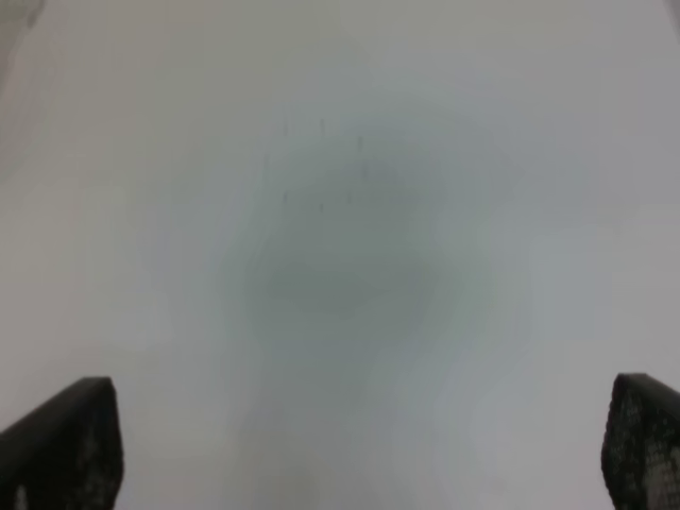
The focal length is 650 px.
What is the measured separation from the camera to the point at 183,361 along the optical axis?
377 millimetres

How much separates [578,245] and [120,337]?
29.2cm

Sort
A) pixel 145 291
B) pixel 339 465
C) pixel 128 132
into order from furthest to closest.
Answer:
pixel 128 132 → pixel 145 291 → pixel 339 465

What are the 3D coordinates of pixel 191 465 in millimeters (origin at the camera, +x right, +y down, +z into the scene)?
(-80, 111, 346)

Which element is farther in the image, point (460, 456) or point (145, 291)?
point (145, 291)

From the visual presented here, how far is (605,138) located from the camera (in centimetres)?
47.1

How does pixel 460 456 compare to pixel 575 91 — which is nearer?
pixel 460 456

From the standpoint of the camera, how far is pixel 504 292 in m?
0.40

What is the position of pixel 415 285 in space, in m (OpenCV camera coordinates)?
(0.046, 0.018, 0.406)

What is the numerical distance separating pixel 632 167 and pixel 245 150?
0.892ft

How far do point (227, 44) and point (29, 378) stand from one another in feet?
0.95

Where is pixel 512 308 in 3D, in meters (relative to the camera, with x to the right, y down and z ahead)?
(0.105, 0.032, 0.399)

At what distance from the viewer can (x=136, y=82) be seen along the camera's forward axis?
48.9 centimetres

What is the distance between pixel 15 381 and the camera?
36.8cm

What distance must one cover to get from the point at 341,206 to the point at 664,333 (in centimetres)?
21.4

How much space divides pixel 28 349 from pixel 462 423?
253mm

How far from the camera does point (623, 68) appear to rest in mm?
506

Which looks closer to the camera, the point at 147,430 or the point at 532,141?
the point at 147,430

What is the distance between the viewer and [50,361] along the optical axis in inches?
14.77

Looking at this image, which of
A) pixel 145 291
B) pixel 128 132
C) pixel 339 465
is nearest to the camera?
pixel 339 465

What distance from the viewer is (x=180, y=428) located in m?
0.36

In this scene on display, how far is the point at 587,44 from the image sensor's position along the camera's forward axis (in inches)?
20.43

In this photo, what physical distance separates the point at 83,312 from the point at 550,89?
1.202 ft
